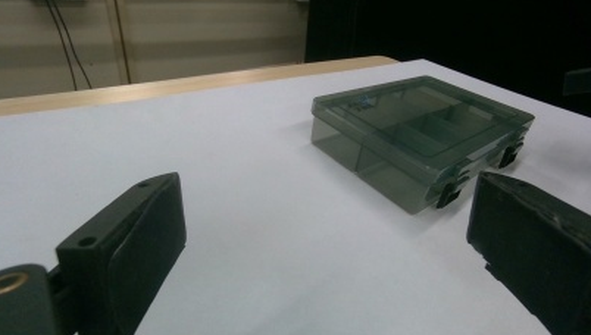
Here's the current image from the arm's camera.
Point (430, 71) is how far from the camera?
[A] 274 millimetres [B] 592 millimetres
[B]
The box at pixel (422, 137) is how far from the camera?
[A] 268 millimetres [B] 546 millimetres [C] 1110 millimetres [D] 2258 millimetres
[A]
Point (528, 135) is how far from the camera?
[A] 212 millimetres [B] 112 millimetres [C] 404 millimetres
[C]
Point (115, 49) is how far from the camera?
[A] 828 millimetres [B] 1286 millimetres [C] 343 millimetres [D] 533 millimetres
[B]
